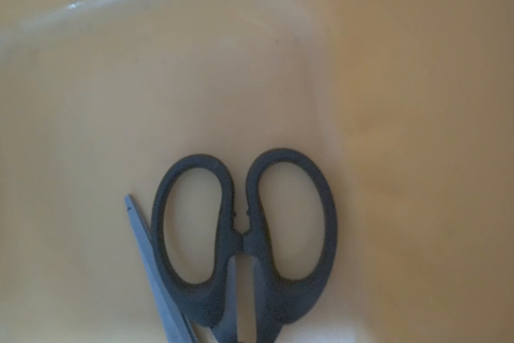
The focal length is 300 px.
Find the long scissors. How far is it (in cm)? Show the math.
Pixel: (284, 298)
Opposite edges: (153, 292), (337, 235)
Size in the image = sqrt((337 - 153)**2 + (292 - 235)**2) = 193 px
Physical size ~ 6.5 cm
Depth = focal length * physical size / size in the image = 300 * 6.5 / 193 = 10.1 cm
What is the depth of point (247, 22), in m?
0.090
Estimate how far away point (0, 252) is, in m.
0.111
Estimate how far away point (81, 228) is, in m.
0.106
